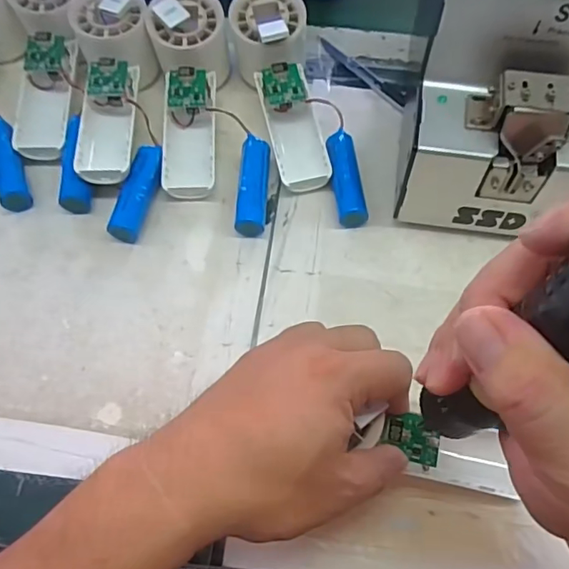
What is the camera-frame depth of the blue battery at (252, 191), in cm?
38.0
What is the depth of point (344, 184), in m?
0.377
